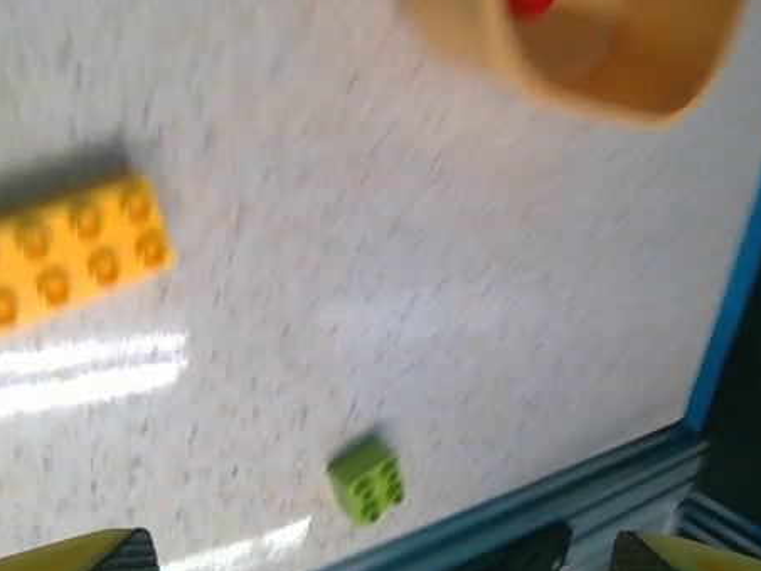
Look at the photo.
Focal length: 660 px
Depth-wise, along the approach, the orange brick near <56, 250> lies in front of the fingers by 11.8 centimeters.
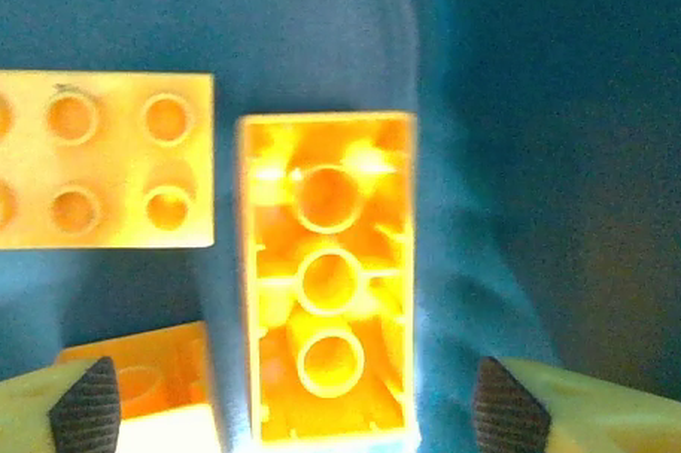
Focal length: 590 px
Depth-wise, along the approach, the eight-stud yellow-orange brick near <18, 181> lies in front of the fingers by 2.3 centimeters.
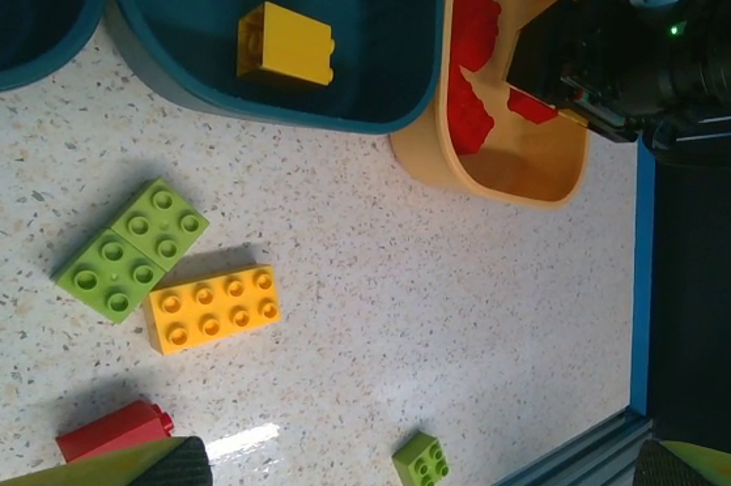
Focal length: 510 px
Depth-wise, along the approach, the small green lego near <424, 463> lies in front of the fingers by 19.6 centimeters.
